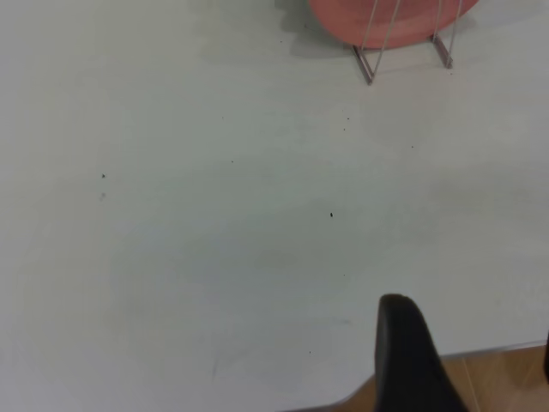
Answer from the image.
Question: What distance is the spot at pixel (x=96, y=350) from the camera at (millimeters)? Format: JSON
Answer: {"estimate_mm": 424}

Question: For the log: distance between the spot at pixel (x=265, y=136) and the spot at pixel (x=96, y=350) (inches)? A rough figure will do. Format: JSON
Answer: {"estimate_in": 10}

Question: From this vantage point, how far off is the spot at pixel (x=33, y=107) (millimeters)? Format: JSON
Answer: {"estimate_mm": 536}

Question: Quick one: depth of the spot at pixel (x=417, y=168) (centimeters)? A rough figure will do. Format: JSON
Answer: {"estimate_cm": 49}

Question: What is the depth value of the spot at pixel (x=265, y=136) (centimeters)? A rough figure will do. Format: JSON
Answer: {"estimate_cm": 51}

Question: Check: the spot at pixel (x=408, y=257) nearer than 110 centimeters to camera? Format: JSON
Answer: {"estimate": true}

